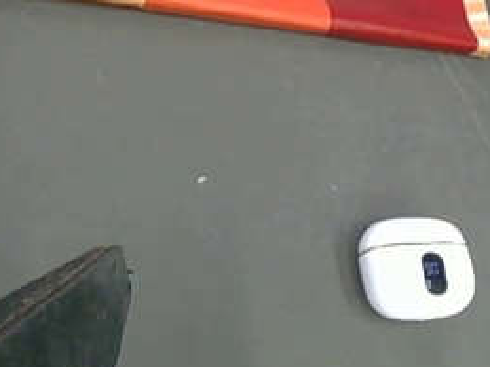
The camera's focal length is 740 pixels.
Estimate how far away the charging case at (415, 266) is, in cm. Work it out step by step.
Actual size ≈ 4.5 cm
Endpoints: (409, 218), (423, 319)
Size in pixels = √((423 − 409)² + (319 − 218)²) = 102 px
Distance from the camera = focal length × actual size / size in pixels = 740 × 4.5 / 102 = 32.6 cm
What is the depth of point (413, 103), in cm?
38.7
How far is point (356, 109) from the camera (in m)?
0.368
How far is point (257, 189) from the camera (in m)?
0.324
